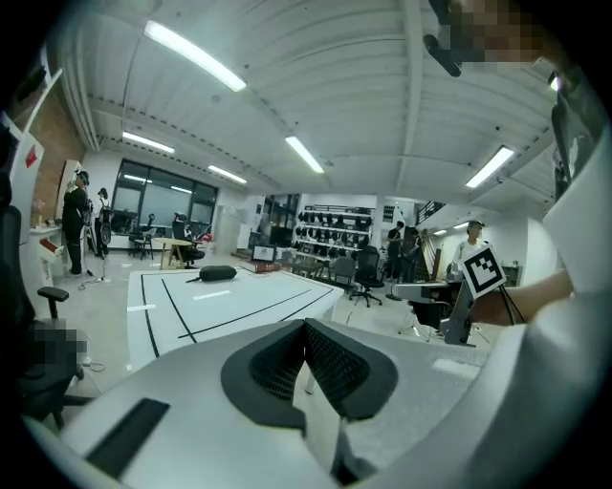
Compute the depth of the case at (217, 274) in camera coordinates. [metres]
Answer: 0.54m
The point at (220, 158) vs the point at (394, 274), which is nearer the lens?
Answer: The point at (220, 158)
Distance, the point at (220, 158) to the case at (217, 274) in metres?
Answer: 3.71m
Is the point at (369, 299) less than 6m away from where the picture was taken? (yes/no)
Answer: Yes
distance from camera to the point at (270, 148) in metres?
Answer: 2.77m
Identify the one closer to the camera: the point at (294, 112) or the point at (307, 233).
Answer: The point at (294, 112)
